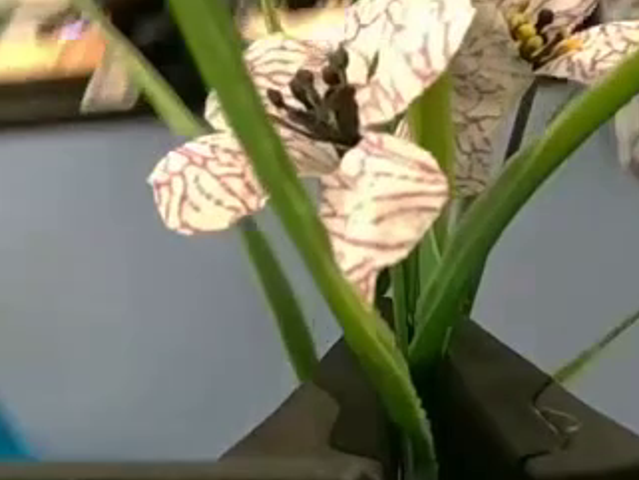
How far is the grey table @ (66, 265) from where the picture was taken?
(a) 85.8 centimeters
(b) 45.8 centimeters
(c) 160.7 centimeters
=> (b) 45.8 centimeters
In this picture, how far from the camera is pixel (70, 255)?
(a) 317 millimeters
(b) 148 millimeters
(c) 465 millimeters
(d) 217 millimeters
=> (c) 465 millimeters
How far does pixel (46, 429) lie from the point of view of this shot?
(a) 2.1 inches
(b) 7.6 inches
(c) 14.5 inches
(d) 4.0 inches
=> (c) 14.5 inches
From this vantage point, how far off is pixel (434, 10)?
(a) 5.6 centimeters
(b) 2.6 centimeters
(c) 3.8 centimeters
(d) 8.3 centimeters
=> (d) 8.3 centimeters
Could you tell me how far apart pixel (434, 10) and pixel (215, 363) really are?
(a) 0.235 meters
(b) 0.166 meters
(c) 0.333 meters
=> (c) 0.333 meters
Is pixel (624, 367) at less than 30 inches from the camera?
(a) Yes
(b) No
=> (a) Yes
